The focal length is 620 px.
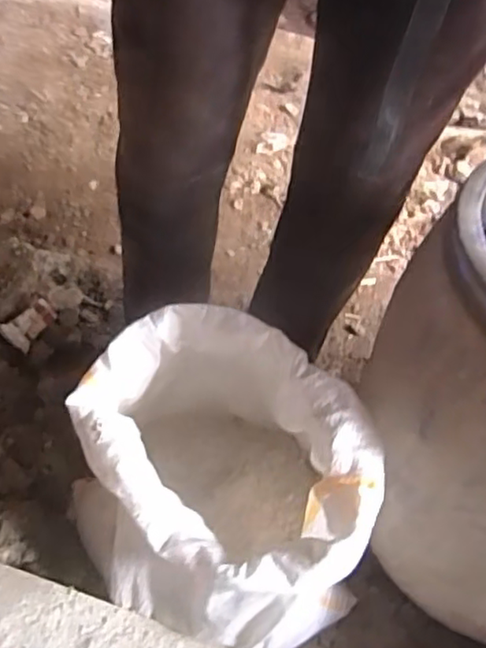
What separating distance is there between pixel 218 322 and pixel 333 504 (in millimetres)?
208

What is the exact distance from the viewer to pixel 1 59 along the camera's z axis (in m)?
1.456

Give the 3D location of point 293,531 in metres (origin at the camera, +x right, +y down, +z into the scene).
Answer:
(0.051, 0.221, 0.680)

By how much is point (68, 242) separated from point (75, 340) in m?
0.228

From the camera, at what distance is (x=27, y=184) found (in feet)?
4.105

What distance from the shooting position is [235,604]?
0.580m

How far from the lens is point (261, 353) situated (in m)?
0.608

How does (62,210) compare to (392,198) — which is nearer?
(392,198)

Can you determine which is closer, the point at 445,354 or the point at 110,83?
the point at 445,354

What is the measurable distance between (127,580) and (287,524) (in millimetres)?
178

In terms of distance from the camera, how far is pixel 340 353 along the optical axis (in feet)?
3.536

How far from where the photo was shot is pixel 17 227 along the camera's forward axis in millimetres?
1163

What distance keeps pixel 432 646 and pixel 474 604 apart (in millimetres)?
195

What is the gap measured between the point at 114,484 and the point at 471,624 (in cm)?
40.5

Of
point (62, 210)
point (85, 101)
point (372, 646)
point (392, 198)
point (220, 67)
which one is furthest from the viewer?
point (85, 101)

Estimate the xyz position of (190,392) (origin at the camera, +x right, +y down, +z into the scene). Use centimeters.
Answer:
(-6.5, 8.1, 74.5)

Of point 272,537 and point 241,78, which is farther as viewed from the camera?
point 272,537

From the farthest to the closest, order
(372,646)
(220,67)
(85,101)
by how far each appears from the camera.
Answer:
(85,101)
(372,646)
(220,67)

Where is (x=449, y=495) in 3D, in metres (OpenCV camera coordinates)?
(0.176, 0.148, 0.568)

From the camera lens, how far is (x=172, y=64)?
0.564 metres

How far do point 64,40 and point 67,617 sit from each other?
1.398 m

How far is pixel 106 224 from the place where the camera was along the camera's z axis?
1.181m

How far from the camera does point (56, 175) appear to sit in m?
1.279
